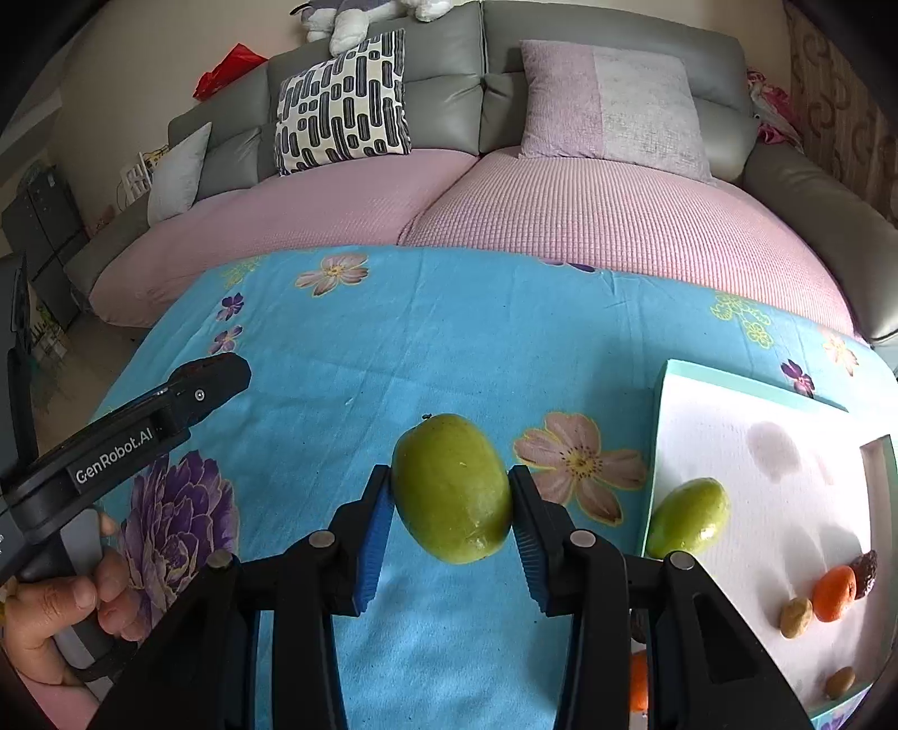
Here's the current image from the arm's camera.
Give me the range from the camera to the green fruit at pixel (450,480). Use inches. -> around 3.7 in
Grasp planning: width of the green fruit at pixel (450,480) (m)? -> around 0.035 m
